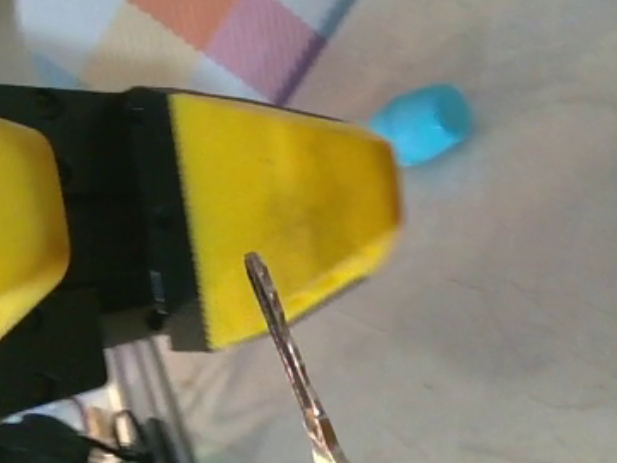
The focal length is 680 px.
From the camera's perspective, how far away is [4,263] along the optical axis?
0.226 ft

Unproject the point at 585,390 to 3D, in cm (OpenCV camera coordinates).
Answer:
(12.1, 6.9, 28.3)

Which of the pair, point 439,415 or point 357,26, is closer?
point 439,415

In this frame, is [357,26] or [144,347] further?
[144,347]

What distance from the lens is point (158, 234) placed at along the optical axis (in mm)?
162

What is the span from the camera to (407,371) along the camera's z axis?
1.232 feet

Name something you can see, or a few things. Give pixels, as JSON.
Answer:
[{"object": "key", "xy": [309, 391]}]

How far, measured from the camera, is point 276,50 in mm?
734

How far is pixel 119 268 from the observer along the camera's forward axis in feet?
0.53

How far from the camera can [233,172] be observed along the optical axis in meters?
0.14

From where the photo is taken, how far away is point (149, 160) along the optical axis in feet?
0.53

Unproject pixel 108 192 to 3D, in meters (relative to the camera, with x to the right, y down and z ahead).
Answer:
(-0.046, -0.009, 0.160)

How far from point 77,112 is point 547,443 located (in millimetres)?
236

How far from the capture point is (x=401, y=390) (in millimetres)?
371

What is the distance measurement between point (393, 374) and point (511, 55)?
0.22 meters

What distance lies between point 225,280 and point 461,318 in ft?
0.78

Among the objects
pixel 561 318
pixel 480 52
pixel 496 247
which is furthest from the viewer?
pixel 480 52

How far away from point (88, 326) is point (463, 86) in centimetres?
36.2
